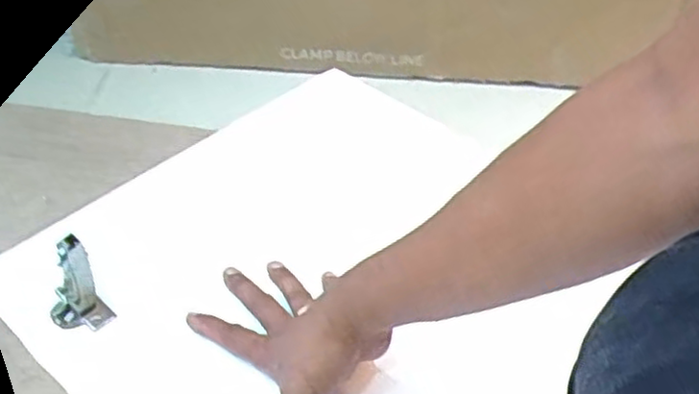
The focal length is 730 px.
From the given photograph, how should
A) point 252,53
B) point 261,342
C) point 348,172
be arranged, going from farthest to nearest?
point 252,53
point 348,172
point 261,342

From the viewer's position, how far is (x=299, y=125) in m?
0.793

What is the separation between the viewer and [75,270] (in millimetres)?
565

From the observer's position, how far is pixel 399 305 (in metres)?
0.441

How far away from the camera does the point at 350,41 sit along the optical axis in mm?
1053

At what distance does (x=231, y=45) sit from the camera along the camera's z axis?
994 mm

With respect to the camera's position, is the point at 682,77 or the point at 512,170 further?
the point at 512,170

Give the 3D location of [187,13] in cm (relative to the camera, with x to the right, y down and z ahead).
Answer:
(-20.2, -22.8, 91.4)

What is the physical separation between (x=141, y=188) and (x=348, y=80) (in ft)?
0.879

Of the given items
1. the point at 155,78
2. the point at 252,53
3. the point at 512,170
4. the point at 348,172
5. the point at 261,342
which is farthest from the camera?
the point at 252,53

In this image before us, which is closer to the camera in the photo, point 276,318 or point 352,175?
point 276,318

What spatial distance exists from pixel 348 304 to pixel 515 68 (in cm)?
58.7

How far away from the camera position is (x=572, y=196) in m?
0.344

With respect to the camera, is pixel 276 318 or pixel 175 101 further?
pixel 175 101

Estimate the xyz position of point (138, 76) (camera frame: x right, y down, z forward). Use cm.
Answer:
(-26.3, -15.0, 91.3)

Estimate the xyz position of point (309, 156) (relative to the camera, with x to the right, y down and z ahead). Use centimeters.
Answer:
(-4.4, -4.5, 81.0)

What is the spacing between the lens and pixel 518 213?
14.52 inches

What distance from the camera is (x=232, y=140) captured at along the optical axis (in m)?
0.759

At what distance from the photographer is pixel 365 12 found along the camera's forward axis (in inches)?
38.06

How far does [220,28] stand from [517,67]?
387mm

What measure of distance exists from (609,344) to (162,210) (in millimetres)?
573

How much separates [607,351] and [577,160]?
118 mm
